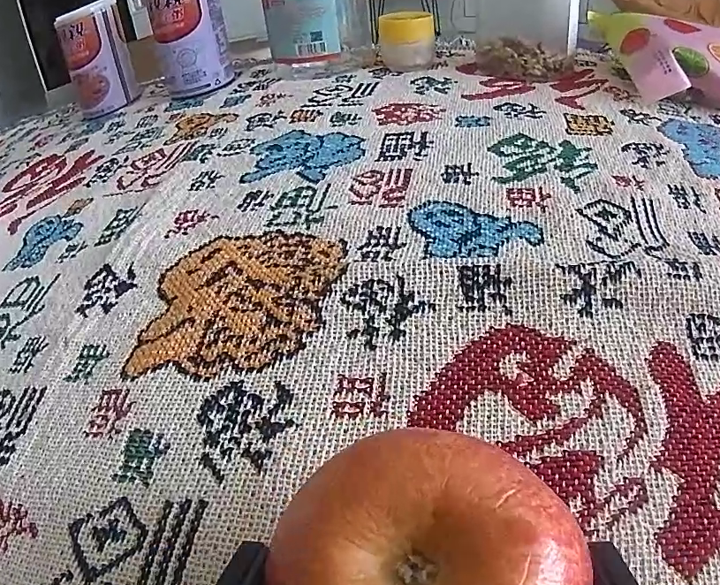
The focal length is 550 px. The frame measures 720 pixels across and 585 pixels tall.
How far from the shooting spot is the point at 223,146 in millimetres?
359

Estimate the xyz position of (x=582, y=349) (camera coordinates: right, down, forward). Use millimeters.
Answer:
(78, 18, 180)

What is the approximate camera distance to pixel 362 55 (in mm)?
462

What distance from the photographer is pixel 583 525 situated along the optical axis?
130mm

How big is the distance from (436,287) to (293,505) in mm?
126

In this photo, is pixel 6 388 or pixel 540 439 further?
pixel 6 388

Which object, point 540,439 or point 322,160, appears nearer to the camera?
point 540,439

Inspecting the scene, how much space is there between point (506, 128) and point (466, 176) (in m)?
0.07

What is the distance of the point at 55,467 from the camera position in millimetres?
171

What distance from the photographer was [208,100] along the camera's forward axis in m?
0.45

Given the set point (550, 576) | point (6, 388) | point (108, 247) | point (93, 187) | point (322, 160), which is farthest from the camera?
point (93, 187)

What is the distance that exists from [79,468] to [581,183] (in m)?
0.27

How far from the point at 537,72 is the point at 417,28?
10.4cm

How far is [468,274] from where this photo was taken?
207 millimetres

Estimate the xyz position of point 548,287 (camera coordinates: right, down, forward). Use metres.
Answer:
(0.070, -0.003, 0.196)

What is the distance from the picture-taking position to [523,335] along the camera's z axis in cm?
18.8

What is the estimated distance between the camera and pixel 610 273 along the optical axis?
192mm

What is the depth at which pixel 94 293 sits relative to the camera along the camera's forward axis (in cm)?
25.1

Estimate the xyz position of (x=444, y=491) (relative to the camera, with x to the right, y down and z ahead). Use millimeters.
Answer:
(15, 36, 92)

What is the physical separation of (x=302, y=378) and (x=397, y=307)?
0.05m

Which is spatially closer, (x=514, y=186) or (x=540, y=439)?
(x=540, y=439)

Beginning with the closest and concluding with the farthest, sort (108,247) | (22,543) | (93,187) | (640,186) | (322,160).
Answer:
1. (22,543)
2. (640,186)
3. (108,247)
4. (322,160)
5. (93,187)

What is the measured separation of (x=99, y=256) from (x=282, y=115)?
17.5cm
